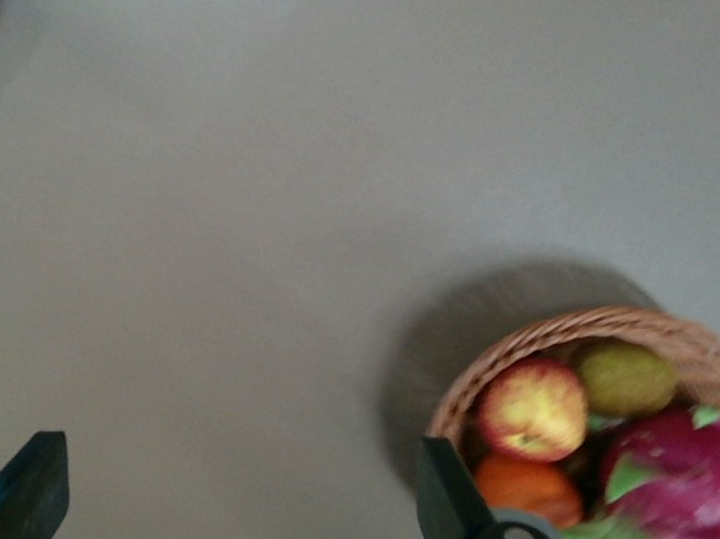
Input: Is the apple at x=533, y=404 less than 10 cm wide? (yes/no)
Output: yes
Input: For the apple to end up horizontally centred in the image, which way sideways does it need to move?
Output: left
